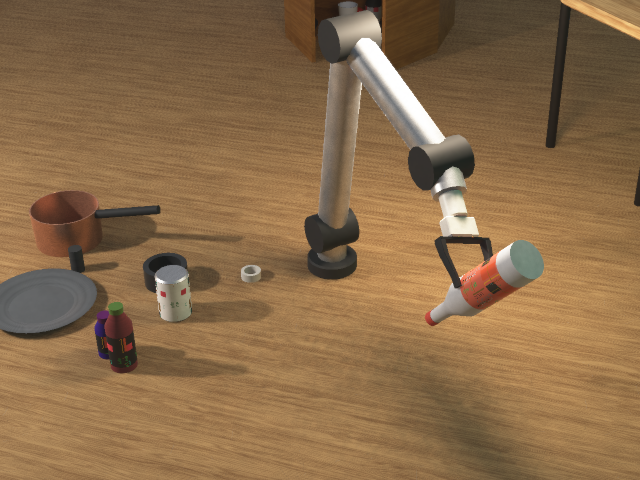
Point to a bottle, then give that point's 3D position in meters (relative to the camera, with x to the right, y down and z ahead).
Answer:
[120, 340], at (-0.409, 0.206, 2.123)

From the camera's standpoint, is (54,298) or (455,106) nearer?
(54,298)

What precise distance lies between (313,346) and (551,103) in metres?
1.145

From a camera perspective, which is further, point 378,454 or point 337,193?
point 337,193

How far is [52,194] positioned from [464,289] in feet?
3.931

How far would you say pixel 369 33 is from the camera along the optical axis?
2.080 metres

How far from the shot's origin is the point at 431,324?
2.062 meters

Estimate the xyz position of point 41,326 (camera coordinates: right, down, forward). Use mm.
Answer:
(-616, 191, 2294)

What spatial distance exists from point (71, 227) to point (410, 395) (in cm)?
95.4

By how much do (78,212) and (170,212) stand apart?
0.773 feet

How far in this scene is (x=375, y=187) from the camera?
9.256 feet

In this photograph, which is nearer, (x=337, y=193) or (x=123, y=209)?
(x=337, y=193)

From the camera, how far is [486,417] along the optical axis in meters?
2.033

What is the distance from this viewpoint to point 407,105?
6.709 ft

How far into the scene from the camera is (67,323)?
2.290 m

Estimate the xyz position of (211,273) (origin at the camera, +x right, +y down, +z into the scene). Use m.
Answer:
(-0.260, 0.080, 2.480)

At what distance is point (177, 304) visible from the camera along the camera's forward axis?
7.508ft

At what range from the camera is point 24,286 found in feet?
7.982
